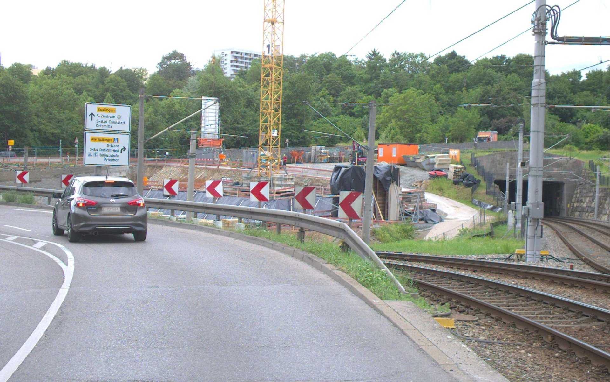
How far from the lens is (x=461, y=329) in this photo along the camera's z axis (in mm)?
13043

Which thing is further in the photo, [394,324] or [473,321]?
[473,321]

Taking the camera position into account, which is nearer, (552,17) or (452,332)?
(452,332)

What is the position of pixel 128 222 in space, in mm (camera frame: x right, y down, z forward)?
(-3908, 770, 24317)

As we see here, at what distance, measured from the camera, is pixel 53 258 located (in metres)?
21.3

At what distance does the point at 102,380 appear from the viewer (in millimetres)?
8900

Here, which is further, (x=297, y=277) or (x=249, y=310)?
(x=297, y=277)

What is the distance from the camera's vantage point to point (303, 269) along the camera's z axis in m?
19.5

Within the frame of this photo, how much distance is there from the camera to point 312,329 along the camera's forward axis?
1205 centimetres

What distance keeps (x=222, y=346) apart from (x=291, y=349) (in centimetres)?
70

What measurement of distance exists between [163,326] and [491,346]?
12.0ft

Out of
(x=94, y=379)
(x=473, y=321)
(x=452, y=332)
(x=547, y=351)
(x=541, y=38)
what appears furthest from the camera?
(x=541, y=38)

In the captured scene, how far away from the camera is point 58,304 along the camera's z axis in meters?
14.1

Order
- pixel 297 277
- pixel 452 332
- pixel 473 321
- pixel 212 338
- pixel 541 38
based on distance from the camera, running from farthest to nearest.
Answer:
pixel 541 38 > pixel 297 277 > pixel 473 321 > pixel 452 332 > pixel 212 338

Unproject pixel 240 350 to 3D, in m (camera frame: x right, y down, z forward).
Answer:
(-0.60, 1.55, 10.41)

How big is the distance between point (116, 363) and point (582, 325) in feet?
26.7

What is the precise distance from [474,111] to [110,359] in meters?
24.1

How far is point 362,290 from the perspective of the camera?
1550 cm

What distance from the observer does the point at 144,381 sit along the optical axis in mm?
8831

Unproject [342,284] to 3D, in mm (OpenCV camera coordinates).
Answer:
(616, 1500, 16980)

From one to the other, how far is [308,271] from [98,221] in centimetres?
688

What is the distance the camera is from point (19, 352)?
10.3 metres

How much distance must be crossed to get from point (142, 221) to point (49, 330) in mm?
12673
